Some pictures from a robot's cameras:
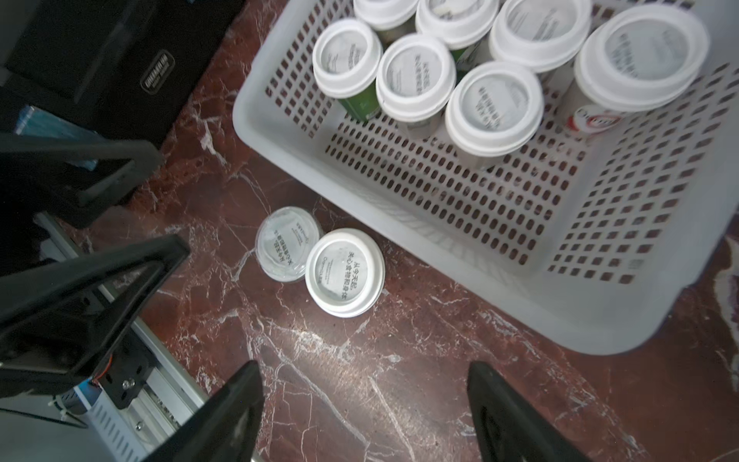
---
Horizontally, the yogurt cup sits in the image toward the right.
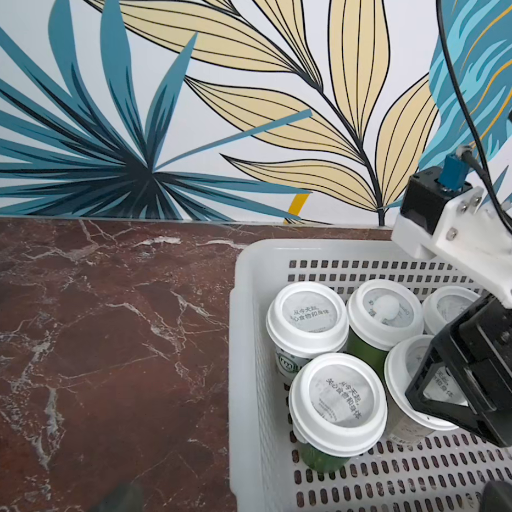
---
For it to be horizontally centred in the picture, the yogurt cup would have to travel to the left.
